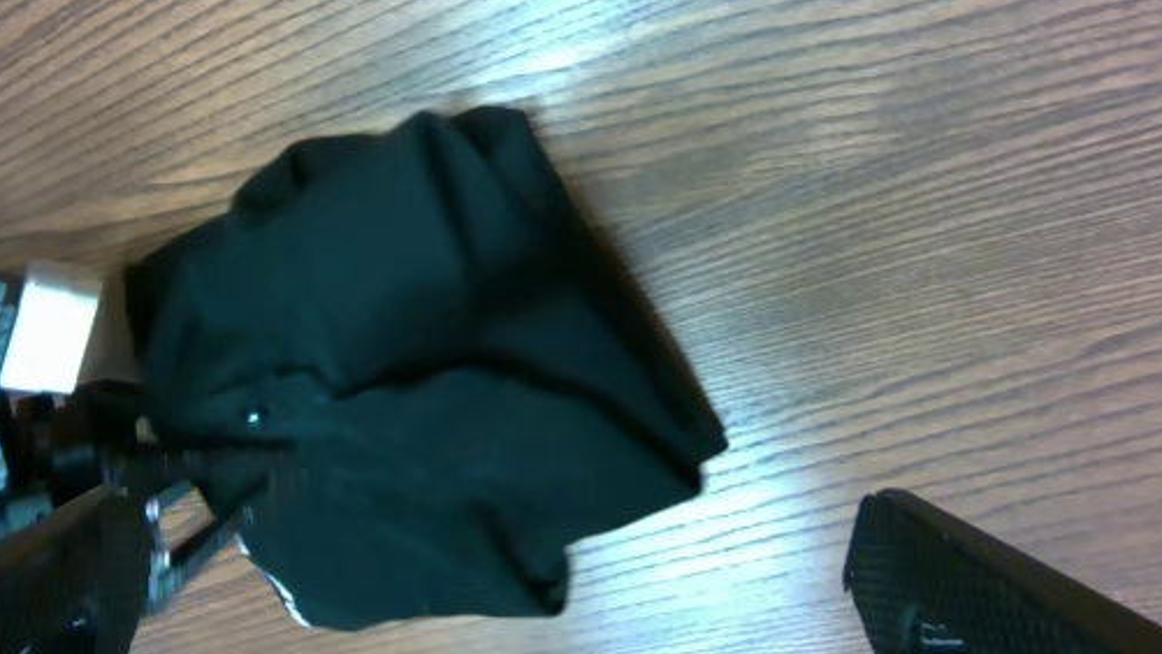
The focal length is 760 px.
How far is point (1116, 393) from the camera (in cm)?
29.3
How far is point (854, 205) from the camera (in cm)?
29.1
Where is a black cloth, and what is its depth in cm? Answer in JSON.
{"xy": [395, 325], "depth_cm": 30.4}
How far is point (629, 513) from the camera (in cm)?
32.7
